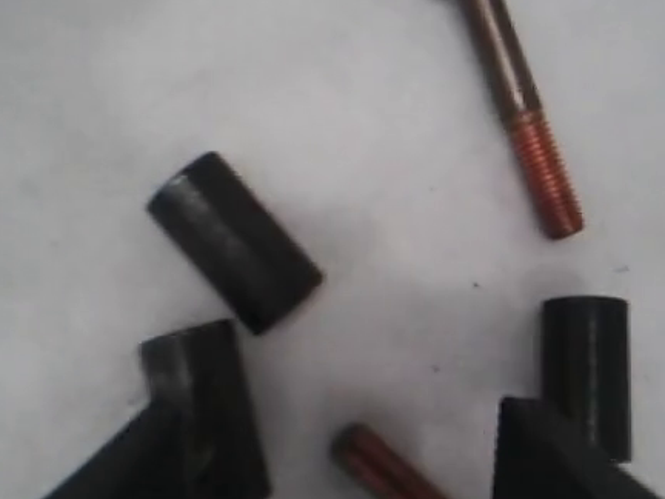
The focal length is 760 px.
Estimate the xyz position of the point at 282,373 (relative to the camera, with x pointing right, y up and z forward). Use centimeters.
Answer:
(-1.0, -2.4, 14.8)

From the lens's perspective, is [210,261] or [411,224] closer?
[210,261]

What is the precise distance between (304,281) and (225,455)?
1.29 inches

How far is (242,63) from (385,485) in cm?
8.9

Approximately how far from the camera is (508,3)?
0.175m

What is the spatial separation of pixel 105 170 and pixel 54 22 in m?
0.031

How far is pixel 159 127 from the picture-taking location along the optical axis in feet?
0.496

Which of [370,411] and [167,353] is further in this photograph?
[370,411]

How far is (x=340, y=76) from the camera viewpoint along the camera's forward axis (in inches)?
6.39

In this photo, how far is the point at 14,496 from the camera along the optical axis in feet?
0.438

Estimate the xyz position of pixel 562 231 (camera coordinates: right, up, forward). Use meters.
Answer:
(0.048, 0.004, 0.160)

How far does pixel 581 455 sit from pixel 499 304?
6.8 centimetres

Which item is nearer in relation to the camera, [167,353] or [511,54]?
[167,353]

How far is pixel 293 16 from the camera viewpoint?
0.162 meters

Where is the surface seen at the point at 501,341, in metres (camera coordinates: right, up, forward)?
(0.036, -0.019, 0.161)

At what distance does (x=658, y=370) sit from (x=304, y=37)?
0.106 meters

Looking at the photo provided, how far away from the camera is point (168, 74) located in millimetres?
154

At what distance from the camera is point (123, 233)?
5.75 inches

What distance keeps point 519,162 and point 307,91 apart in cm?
5.0

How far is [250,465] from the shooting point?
0.130m

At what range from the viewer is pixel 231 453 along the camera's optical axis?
129 mm
